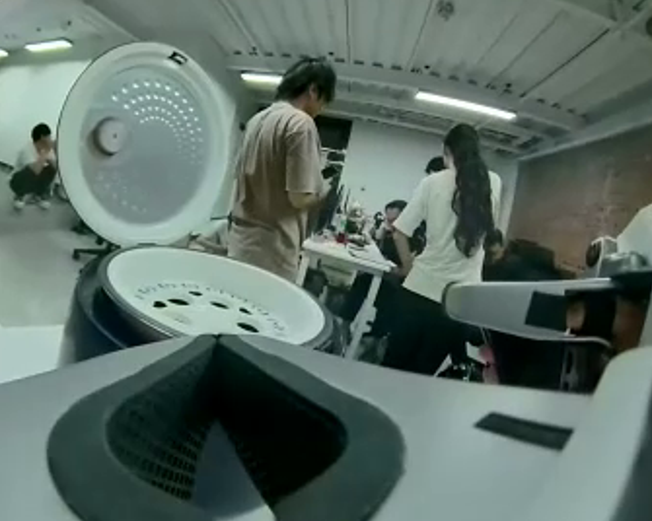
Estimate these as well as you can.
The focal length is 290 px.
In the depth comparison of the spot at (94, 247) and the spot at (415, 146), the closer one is the spot at (94, 247).
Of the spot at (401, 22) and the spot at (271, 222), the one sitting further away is the spot at (401, 22).
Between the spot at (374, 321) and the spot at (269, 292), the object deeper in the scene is the spot at (374, 321).
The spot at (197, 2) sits 6.8 ft from the camera.
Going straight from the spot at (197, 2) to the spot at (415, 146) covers 12.8 ft.
